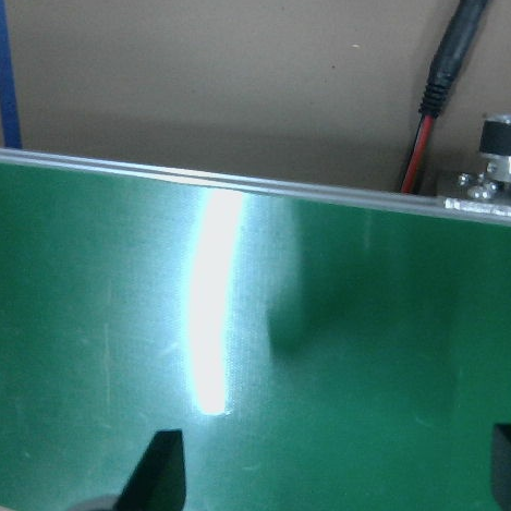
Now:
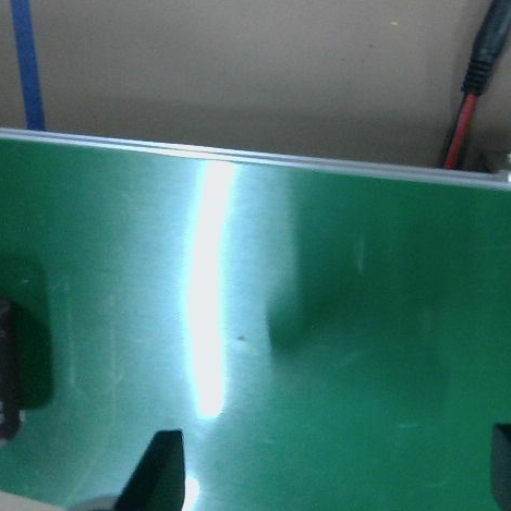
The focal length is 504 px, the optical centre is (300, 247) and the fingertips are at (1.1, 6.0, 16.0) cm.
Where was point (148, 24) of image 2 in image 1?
[121, 43]
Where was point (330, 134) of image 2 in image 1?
[294, 152]
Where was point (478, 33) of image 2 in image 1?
[435, 57]
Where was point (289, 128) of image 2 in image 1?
[253, 145]
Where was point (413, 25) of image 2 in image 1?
[373, 48]
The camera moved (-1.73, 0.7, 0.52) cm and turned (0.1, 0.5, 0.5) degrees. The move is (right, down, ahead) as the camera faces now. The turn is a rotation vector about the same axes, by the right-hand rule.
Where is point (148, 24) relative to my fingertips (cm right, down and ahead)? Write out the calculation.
In image 1: (121, 43)
Lens distortion: small
With the camera's turn undone = (121, 43) rotated by (-0.1, -0.5, -0.5) degrees = (114, 45)
Shift in x = 114 - 148 = -34 px
Pixels from centre = 114 - 300 = -186 px
Depth = (focal length · move right - pixels from centre · move ahead) / shift = (504 · (-1.73) - (-186) · 0.52) / (-34) = (-871.92 - (-96.72)) / (-34) = -775.2 / (-34) = 22.8 cm
Right of the camera = (x - centre x) · depth / focal length = (148 - 300) · 22.8 / 504 = -6.9 cm
Down from the camera = (y - centre y) · depth / focal length = (24 - 247) · 22.8 / 504 = -10.1 cm
Offset = (right, down, depth) - fingertips = (-6.9, -10.1, 22.8) - (1.1, 6.0, 16.0) = (-8.0, -16.1, 6.8) cm
Would the fingertips close on that exact spot? no
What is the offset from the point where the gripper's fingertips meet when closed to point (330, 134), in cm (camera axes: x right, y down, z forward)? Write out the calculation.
In image 1: (294, 152)
Lens distortion: small
With the camera's turn undone = (294, 152) rotated by (-0.1, -0.5, -0.5) degrees = (289, 153)
Shift in x = 289 - 330 = -41 px
Pixels from centre = 289 - 300 = -11 px
Depth = (focal length · move right - pixels from centre · move ahead) / shift = (504 · (-1.73) - (-11) · 0.52) / (-41) = (-871.92 - (-5.72)) / (-41) = -866.2 / (-41) = 21.1 cm
Right of the camera = (x - centre x) · depth / focal length = (330 - 300) · 21.1 / 504 = 1.3 cm
Down from the camera = (y - centre y) · depth / focal length = (134 - 247) · 21.1 / 504 = -4.7 cm
Offset = (right, down, depth) - fingertips = (1.3, -4.7, 21.1) - (1.1, 6.0, 16.0) = (0.2, -10.7, 5.1) cm
Would the fingertips close on that exact spot? no
